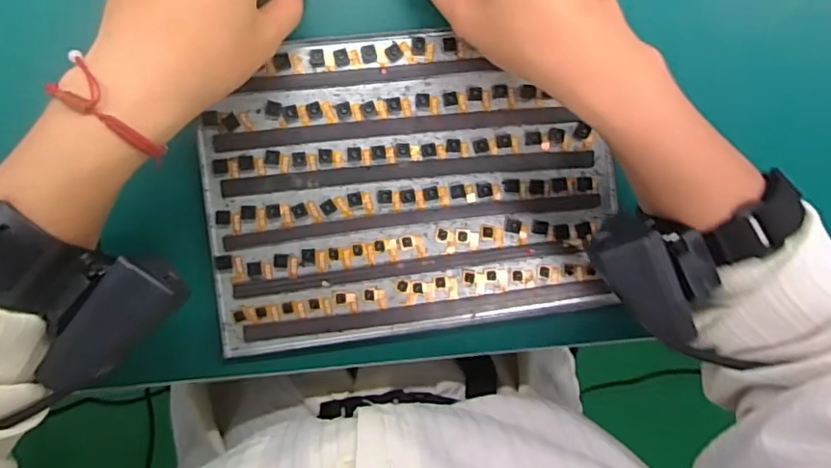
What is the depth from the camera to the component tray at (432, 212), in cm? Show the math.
Opposite edges: (200, 186), (616, 186)
Real size across the view ≈ 25.4 cm
Apparent size = 616 − 200 = 416 px
Focal length ≈ 570 px
Distance = focal length × real size ÷ apparent size = 570 × 25.4 ÷ 416 = 34.8 cm
